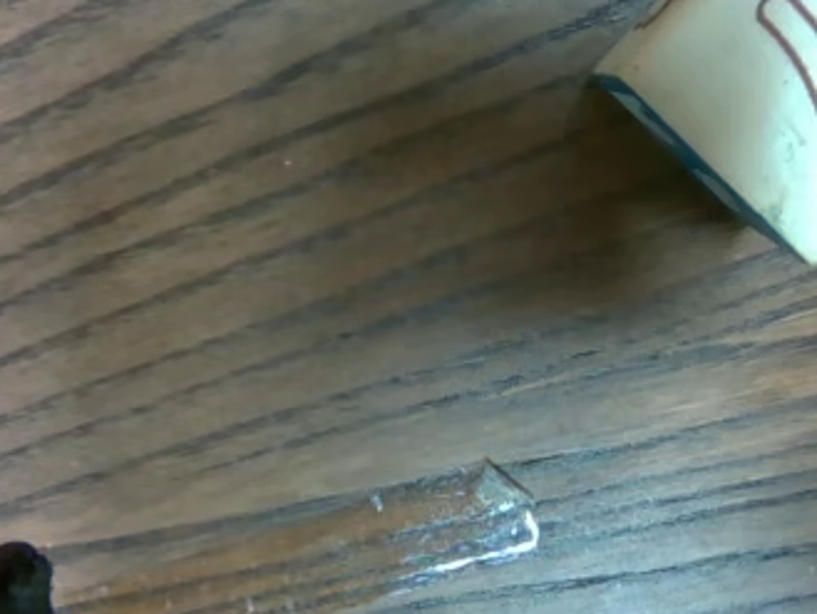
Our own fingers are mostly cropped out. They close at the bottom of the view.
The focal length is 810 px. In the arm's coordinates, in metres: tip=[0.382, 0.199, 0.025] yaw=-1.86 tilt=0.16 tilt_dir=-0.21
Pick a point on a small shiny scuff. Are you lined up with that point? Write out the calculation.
Small shiny scuff: at (463, 528)
Where the gripper would land: (479, 468)
Offset right in the picture ≈ -0.002 m
Offset up in the picture ≈ -0.010 m
Picture right, in the arm's axes = (cos(yaw), sin(yaw)) = (cos(-1.86), sin(-1.86)) = (-0.285, -0.958)
Picture up, in the arm's axes = (-sin(yaw), cos(yaw)) = (0.958, -0.285)
Move = offset right × picture right + offset up × picture up = -0.002 × (-0.285, -0.958) + (-0.010) × (0.958, -0.285) = (-0.009, 0.005) m
Goal = tip + move = (0.382, 0.199) + (-0.009, 0.005) = (0.373, 0.204) m
Distance to move = √((-0.009)² + 0.005²) = 0.010 m
Lined up (within 0.02 m)? 0.010 < 0.02, so yes
